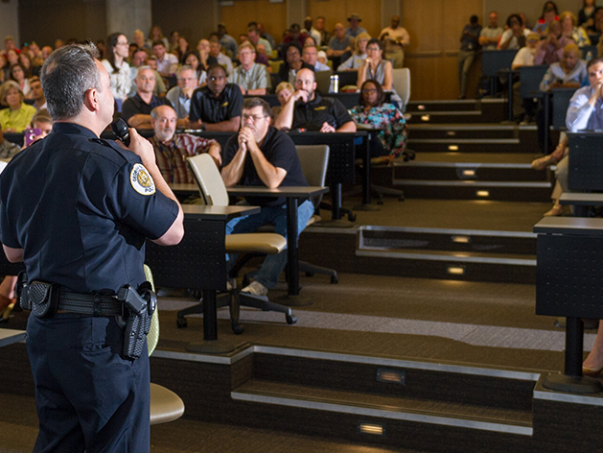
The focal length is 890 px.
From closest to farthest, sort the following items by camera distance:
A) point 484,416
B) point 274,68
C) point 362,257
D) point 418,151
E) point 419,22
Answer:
1. point 484,416
2. point 362,257
3. point 418,151
4. point 274,68
5. point 419,22

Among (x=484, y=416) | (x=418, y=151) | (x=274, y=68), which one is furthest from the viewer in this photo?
(x=274, y=68)

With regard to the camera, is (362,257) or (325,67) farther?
(325,67)

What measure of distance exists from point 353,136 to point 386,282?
1411 millimetres

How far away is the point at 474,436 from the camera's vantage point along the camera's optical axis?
12.5ft

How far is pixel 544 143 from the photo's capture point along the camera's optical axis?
8.91 meters

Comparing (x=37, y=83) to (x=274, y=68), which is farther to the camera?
(x=274, y=68)

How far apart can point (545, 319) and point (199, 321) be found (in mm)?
1940

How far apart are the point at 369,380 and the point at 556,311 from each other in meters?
0.98

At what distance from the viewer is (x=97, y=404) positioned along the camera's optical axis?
7.97ft

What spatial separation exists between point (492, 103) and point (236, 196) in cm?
642

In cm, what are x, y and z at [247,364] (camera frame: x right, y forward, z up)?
(-27, 444, -69)

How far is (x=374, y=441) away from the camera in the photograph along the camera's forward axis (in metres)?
4.00

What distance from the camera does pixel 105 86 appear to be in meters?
2.55

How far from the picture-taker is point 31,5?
63.9 feet

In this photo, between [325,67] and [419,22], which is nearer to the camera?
[325,67]

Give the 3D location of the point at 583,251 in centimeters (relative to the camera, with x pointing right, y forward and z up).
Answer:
(115, 365, -11)

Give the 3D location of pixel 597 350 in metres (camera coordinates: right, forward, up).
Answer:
(1.31, 3.92, -0.55)

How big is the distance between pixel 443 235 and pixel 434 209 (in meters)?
0.94

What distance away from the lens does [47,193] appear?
95.0 inches

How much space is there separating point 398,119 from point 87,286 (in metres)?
5.85

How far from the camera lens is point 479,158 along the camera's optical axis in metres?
8.44

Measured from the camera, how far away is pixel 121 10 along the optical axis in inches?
697
